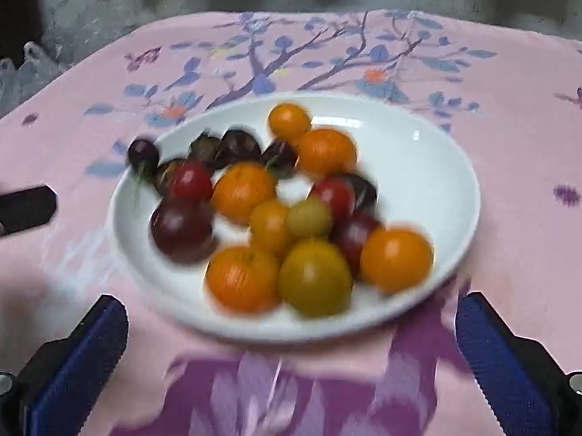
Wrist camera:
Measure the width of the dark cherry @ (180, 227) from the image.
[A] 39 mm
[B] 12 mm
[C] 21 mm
[A] 39 mm
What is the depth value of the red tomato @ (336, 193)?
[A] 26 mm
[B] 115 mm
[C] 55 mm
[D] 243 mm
[D] 243 mm
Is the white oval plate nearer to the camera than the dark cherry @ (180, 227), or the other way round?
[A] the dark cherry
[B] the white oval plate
[A] the dark cherry
